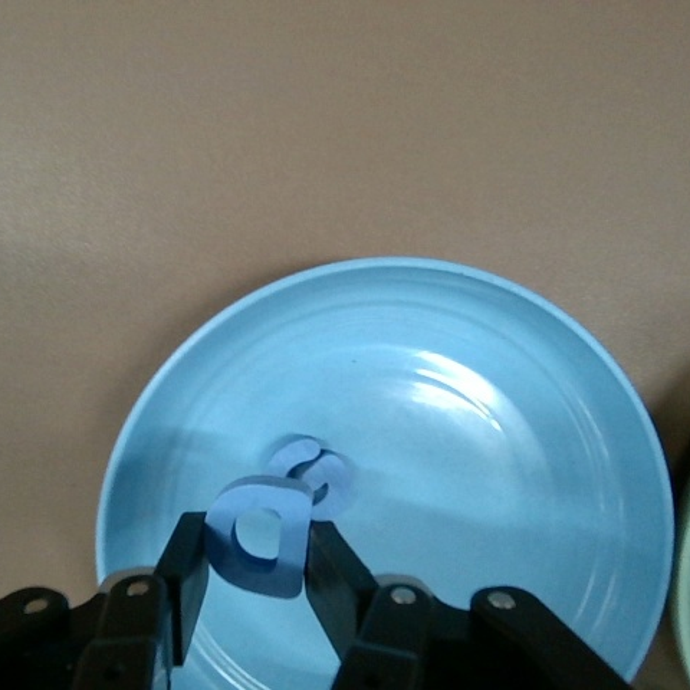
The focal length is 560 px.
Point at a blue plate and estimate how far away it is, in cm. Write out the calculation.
Location: (495, 434)
Edge pixels: (142, 395), (670, 495)
Apparent size = √((670 − 142)² + (495 − 395)²) = 537 px
True size ≈ 18.2 cm
Depth = focal length × true size ÷ apparent size = 560 × 18.2 ÷ 537 = 19.0 cm
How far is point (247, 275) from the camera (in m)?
0.207
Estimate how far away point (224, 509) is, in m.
0.147
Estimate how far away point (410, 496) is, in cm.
21.1
